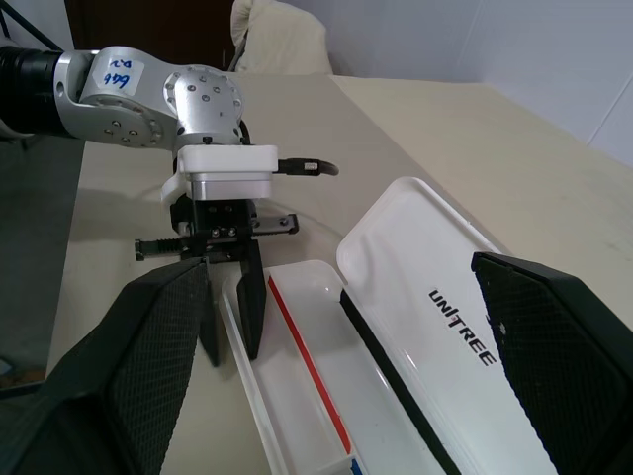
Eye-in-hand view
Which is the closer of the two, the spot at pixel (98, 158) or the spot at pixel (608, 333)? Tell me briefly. Looks like the spot at pixel (608, 333).
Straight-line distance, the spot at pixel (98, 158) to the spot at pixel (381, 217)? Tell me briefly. Around 0.307 m, point to point.
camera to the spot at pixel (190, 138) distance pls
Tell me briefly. Depth: 0.261 m.
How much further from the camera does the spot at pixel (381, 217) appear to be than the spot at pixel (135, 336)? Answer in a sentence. It's 0.222 m farther away.
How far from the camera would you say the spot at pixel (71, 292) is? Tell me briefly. Roughly 0.275 m from the viewpoint.
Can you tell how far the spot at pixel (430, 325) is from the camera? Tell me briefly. 0.240 m, roughly.
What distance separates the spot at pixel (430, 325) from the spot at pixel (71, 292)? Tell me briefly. 0.248 m or so.
